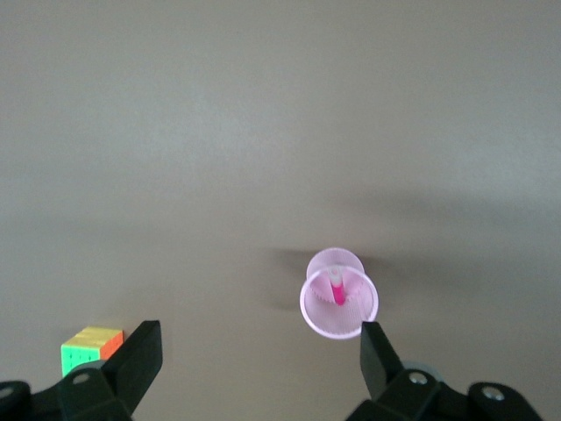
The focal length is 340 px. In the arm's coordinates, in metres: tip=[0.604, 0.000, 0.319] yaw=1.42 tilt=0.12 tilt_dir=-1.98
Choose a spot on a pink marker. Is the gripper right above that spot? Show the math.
Pink marker: pixel (336, 285)
Going straight down, the gripper lands at: (303, 244)
Error right in the picture ≈ 0.046 m
Error up in the picture ≈ -0.056 m
Picture right, in the arm's axes = (cos(yaw), sin(yaw)) = (cos(1.42), sin(1.42)) = (0.150, 0.989)
Picture up, in the arm's axes = (-sin(yaw), cos(yaw)) = (-0.989, 0.150)
Move = error right × picture right + error up × picture up = 0.046 × (0.150, 0.989) + (-0.056) × (-0.989, 0.150) = (0.062, 0.037) m
Goal = tip + move = (0.604, 0.000) + (0.062, 0.037) = (0.666, 0.037) m
Distance to move = √(0.062² + 0.037²) = 0.072 m
Lined up (within 0.02 m)? 0.072 ≥ 0.02, so no
